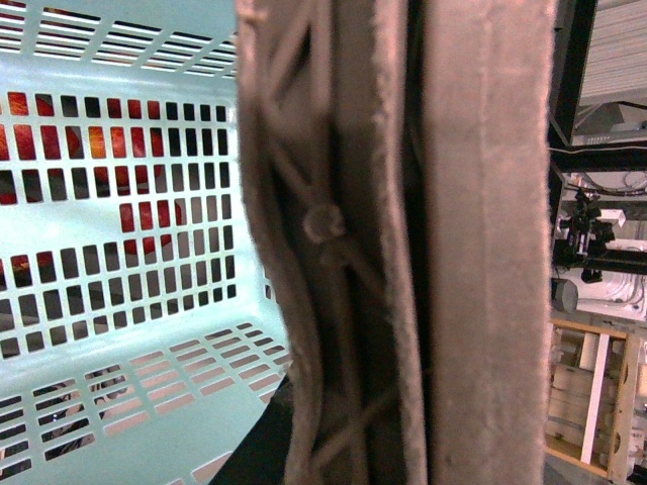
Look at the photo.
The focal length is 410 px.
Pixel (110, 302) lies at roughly 0.30 m from the camera.
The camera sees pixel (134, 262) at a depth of 0.30 m.
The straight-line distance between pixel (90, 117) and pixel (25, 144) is 0.04 m.
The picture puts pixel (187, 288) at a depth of 0.34 m.
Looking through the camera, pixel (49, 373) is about 0.28 m away.
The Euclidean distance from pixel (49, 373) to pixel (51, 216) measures 0.11 m.
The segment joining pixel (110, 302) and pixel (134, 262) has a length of 0.03 m.
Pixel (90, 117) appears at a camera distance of 0.26 m.
